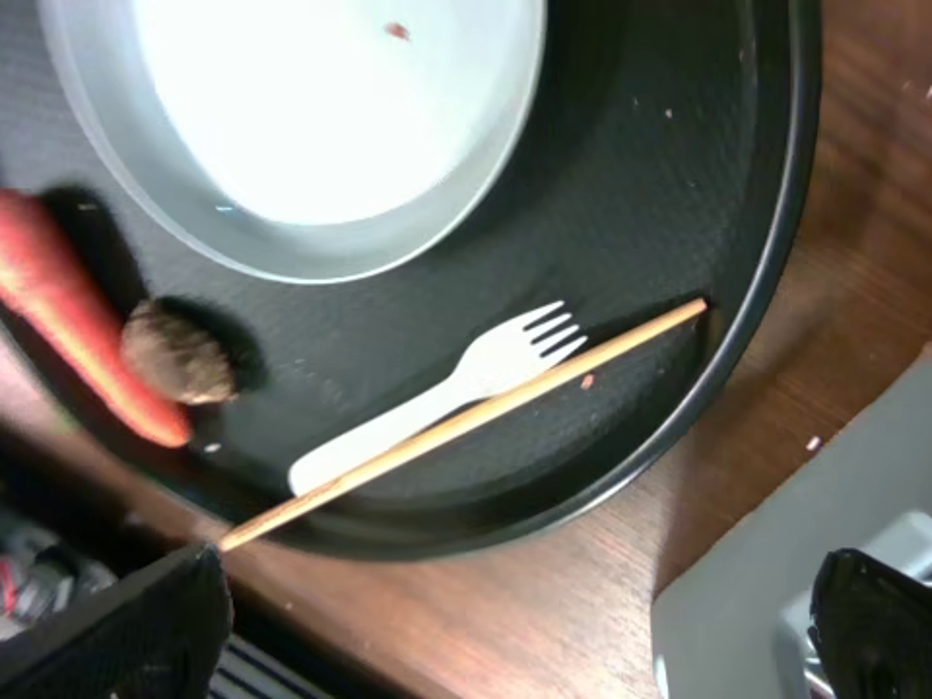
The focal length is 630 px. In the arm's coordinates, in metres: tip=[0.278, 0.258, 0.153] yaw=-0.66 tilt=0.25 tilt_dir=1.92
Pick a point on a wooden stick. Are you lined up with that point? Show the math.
Wooden stick: pixel (486, 410)
Where the gripper would land: (612, 321)
Gap right in the picture ≈ -0.047 m
Gap up in the picture ≈ -0.036 m
Picture right, in the arm's axes = (cos(yaw), sin(yaw)) = (cos(-0.66), sin(-0.66)) = (0.790, -0.613)
Picture up, in the arm's axes = (-sin(yaw), cos(yaw)) = (0.613, 0.790)
Move = gap right · picture right + gap up · picture up = -0.047 · (0.790, -0.613) + (-0.036) · (0.613, 0.790) = (-0.059, 0.000) m
New position = tip + move = (0.278, 0.258) + (-0.059, 0.000) = (0.219, 0.258) m
Length of the move = √((-0.059)² + 0.000²) = 0.059 m
Lined up (within 0.02 m)? 0.059 ≥ 0.02, so no
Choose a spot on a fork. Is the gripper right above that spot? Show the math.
Fork: pixel (517, 350)
Where the gripper would land: (612, 321)
Gap right in the picture ≈ -0.037 m
Gap up in the picture ≈ -0.013 m
Picture right, in the arm's axes = (cos(yaw), sin(yaw)) = (cos(-0.66), sin(-0.66)) = (0.790, -0.613)
Picture up, in the arm's axes = (-sin(yaw), cos(yaw)) = (0.613, 0.790)
Move = gap right · picture right + gap up · picture up = -0.037 · (0.790, -0.613) + (-0.013) · (0.613, 0.790) = (-0.037, 0.012) m
New position = tip + move = (0.278, 0.258) + (-0.037, 0.012) = (0.241, 0.270) m
Length of the move = √((-0.037)² + 0.012²) = 0.039 m
Lined up (within 0.02 m)? 0.039 ≥ 0.02, so no
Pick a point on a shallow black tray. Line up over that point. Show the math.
Shallow black tray: pixel (637, 214)
Where the gripper would land: (612, 321)
Gap right in the picture ≈ 0.009 m
Gap up in the picture ≈ 0.041 m
Picture right, in the arm's axes = (cos(yaw), sin(yaw)) = (cos(-0.66), sin(-0.66)) = (0.790, -0.613)
Picture up, in the arm's axes = (-sin(yaw), cos(yaw)) = (0.613, 0.790)
Move = gap right · picture right + gap up · picture up = 0.009 · (0.790, -0.613) + 0.041 · (0.613, 0.790) = (0.032, 0.027) m
New position = tip + move = (0.278, 0.258) + (0.032, 0.027) = (0.310, 0.285) m
Length of the move = √(0.032² + 0.027²) = 0.042 m
Lined up to begin with (within 0.02 m)? 0.042 ≥ 0.02, so no
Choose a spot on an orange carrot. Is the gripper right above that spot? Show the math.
Orange carrot: pixel (16, 249)
Where the gripper would land: (612, 321)
Gap right in the picture ≈ -0.250 m
Gap up in the picture ≈ 0.024 m
Picture right, in the arm's axes = (cos(yaw), sin(yaw)) = (cos(-0.66), sin(-0.66)) = (0.790, -0.613)
Picture up, in the arm's axes = (-sin(yaw), cos(yaw)) = (0.613, 0.790)
Move = gap right · picture right + gap up · picture up = -0.250 · (0.790, -0.613) + 0.024 · (0.613, 0.790) = (-0.183, 0.172) m
New position = tip + move = (0.278, 0.258) + (-0.183, 0.172) = (0.095, 0.430) m
Length of the move = √((-0.183)² + 0.172²) = 0.251 m
Lined up (within 0.02 m)? 0.251 ≥ 0.02, so no
